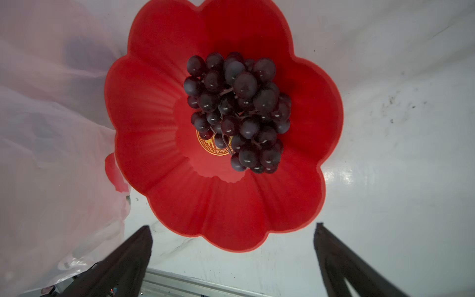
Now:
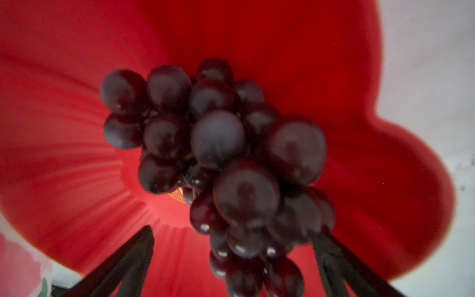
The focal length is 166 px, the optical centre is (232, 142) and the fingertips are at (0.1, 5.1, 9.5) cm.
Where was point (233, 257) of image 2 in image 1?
[241, 143]
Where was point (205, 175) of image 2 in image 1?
[229, 105]
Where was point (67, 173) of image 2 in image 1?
[148, 130]
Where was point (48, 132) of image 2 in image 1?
[146, 103]
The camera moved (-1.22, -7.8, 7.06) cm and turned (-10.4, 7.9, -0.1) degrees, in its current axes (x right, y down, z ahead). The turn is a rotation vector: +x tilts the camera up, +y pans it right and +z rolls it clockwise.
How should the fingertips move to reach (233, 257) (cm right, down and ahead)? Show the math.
Match in image 1: (241, 143)
Lens distortion: small
Corrected for the turn = (241, 143) rotated by (10.4, -7.9, 0.1) degrees = (218, 112)
Shift in y = 112 - 257 = -145 px
Pixels from centre = 112 - 142 = -30 px
Depth = (focal length * move down - pixels from centre * move ahead) / shift = (166 * (-7.8) - (-30) * 7.06) / (-145) = (-1294.8 - (-211.8)) / (-145) = -1083 / (-145) = 7.5 cm
Right of the camera: about 0.1 cm
Down from the camera: about 4.8 cm
From the fingertips = (right, down, depth) - fingertips = (0.1, 4.8, 7.5) - (0.1, 5.1, 9.5) = (0.0, -0.3, -2.0) cm
Would closing now pinch that exact spot? maybe
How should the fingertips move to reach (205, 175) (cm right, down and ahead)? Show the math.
Match in image 1: (229, 105)
Lens distortion: small
Corrected for the turn = (229, 105) rotated by (10.4, -7.9, 0.1) degrees = (205, 71)
Shift in y = 71 - 175 = -104 px
Pixels from centre = 71 - 142 = -71 px
Depth = (focal length * move down - pixels from centre * move ahead) / shift = (166 * (-7.8) - (-71) * 7.06) / (-104) = (-1294.8 - (-501.26)) / (-104) = -793.54 / (-104) = 7.6 cm
Right of the camera = (x - centre x) * depth / focal length = (205 - 232) * 7.6 / 166 = -1.2 cm
Down from the camera = (y - centre y) * depth / focal length = (175 - 142) * 7.6 / 166 = 1.5 cm
From the fingertips = (right, down, depth) - fingertips = (-1.2, 1.5, 7.6) - (0.1, 5.1, 9.5) = (-1.3, -3.6, -1.9) cm
Would closing now pinch that exact spot? no
